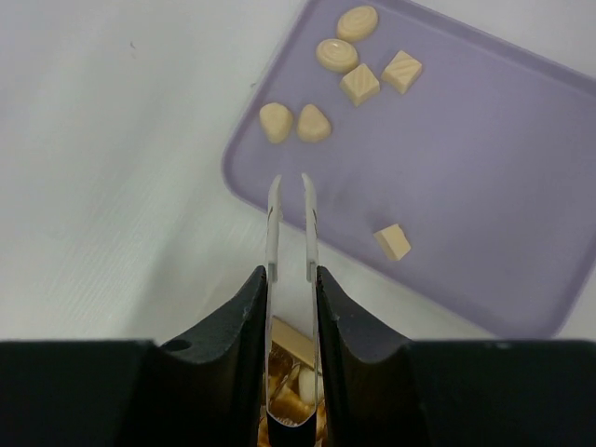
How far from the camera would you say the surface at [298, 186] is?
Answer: approximately 32.1 cm
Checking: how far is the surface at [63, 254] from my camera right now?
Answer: approximately 34.3 cm
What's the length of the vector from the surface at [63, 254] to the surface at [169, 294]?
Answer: approximately 11.3 cm
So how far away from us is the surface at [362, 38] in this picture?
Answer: approximately 32.5 cm
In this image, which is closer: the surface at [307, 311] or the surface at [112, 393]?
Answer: the surface at [112, 393]
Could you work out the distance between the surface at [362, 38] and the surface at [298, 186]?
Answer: approximately 14.6 cm
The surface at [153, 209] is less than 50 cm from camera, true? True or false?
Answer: true
